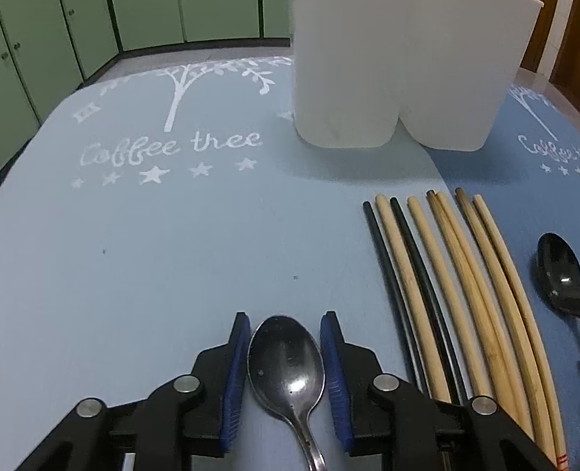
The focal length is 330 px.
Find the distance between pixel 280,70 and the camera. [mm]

266

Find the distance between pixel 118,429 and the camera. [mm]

61

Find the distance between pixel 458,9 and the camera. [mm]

123

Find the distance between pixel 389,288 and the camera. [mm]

137

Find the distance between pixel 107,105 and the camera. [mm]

241

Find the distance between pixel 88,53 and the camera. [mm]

1357

